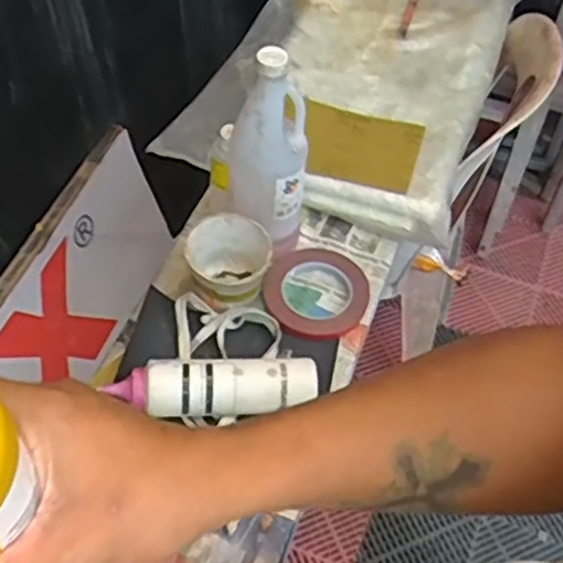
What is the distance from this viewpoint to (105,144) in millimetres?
1309

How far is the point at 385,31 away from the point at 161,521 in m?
0.963

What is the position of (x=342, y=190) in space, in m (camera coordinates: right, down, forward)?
(0.077, -0.113, 0.924)

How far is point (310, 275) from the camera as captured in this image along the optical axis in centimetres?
88.6

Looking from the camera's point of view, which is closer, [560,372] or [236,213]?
[560,372]

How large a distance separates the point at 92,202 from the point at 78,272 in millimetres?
122

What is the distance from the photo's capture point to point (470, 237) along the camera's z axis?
182.7 cm

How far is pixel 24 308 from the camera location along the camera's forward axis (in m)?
1.150

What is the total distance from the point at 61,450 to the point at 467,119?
84.6cm

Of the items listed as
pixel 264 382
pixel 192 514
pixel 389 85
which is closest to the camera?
pixel 192 514

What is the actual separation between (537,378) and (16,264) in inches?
37.59

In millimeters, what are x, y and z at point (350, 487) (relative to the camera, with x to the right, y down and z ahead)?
(34, 100, 360)

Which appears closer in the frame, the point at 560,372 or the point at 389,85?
the point at 560,372

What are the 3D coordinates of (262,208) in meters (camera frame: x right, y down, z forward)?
(-0.021, -0.082, 0.832)

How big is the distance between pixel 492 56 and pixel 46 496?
39.12 inches

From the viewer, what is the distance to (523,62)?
1.146m

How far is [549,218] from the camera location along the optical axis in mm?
1935

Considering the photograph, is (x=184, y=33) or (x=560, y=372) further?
(x=184, y=33)

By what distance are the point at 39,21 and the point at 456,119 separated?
604 mm

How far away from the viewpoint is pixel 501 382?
1.214ft

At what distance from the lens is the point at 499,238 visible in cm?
187.3

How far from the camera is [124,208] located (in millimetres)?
1379

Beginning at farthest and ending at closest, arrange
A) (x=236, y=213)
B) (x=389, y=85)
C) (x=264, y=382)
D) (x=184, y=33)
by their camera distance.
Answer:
(x=184, y=33)
(x=389, y=85)
(x=236, y=213)
(x=264, y=382)
